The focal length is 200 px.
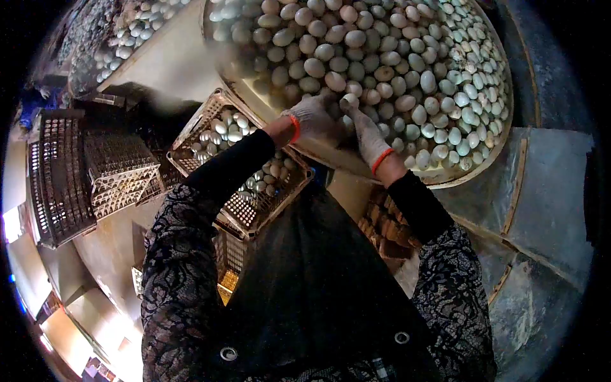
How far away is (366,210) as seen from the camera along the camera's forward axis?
4.278ft

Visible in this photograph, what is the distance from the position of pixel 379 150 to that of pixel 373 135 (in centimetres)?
2.9

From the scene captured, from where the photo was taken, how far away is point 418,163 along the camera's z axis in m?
0.406

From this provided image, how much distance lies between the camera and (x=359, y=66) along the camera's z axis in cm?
35.4

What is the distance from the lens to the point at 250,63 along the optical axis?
33.5 centimetres

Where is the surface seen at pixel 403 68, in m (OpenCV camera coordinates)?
(0.241, -0.304, 0.342)

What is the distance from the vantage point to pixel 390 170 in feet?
1.073

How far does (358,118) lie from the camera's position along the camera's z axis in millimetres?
333

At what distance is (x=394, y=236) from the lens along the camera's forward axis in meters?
1.000

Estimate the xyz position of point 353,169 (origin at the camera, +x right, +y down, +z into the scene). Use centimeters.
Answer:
(11.1, -5.7, 40.6)

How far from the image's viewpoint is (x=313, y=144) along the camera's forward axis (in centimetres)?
37.9

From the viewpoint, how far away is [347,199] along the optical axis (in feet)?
4.333

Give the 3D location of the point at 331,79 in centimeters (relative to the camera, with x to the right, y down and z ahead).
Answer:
(6.3, -24.7, 35.9)
